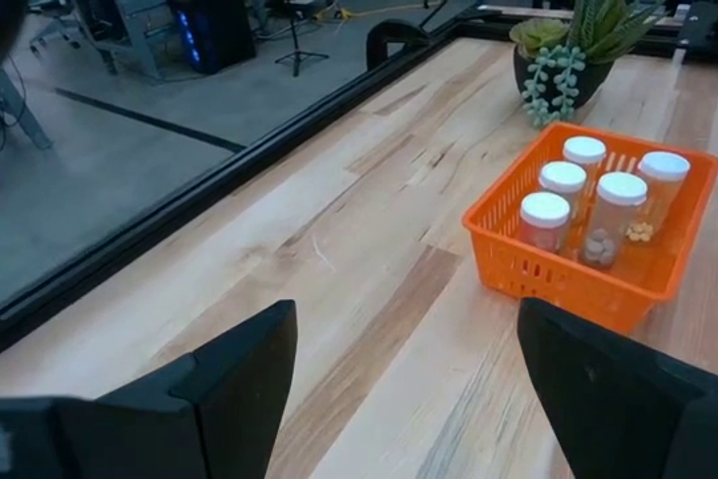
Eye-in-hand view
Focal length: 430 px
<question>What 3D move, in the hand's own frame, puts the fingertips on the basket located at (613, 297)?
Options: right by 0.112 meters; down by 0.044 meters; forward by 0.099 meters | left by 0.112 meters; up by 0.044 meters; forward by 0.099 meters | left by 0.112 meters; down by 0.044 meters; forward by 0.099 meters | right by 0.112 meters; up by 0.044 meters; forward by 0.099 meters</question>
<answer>right by 0.112 meters; down by 0.044 meters; forward by 0.099 meters</answer>
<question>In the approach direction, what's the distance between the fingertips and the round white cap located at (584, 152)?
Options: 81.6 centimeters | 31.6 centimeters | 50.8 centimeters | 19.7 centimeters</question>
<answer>19.7 centimeters</answer>
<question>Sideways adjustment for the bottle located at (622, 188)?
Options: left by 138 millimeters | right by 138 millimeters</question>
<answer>right by 138 millimeters</answer>
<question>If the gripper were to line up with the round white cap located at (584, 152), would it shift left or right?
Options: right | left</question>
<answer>right</answer>
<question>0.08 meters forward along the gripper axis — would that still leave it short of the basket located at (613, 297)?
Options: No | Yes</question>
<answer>Yes</answer>
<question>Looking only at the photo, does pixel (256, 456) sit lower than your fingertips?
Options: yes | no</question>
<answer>yes</answer>
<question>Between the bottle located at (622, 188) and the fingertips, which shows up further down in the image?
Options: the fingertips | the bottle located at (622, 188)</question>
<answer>the fingertips</answer>
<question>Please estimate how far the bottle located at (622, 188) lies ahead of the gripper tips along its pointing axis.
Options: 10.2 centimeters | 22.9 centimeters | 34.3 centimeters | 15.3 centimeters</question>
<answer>15.3 centimeters</answer>
